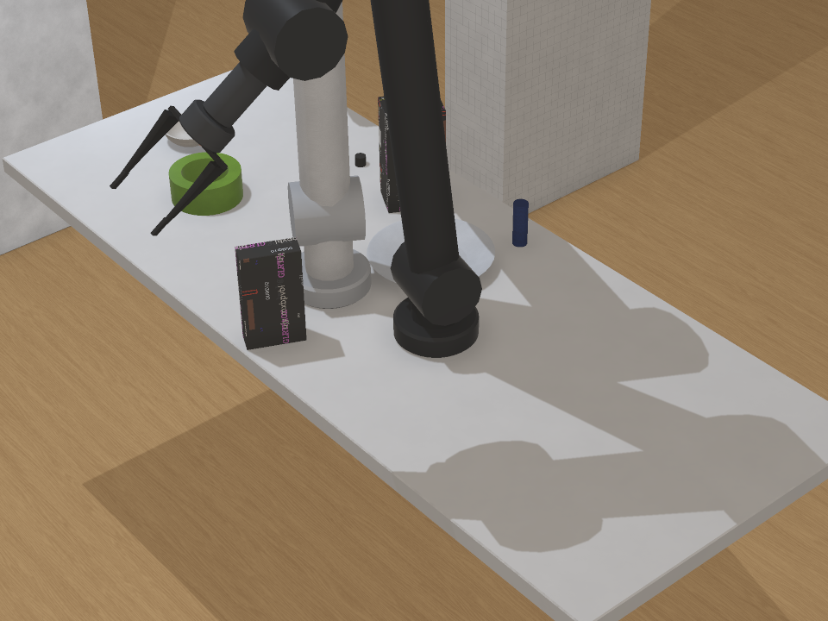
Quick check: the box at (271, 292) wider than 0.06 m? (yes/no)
yes
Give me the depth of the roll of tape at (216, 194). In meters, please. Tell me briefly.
2.69 m or so.
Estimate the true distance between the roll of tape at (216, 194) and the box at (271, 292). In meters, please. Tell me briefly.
Around 0.37 m, point to point.
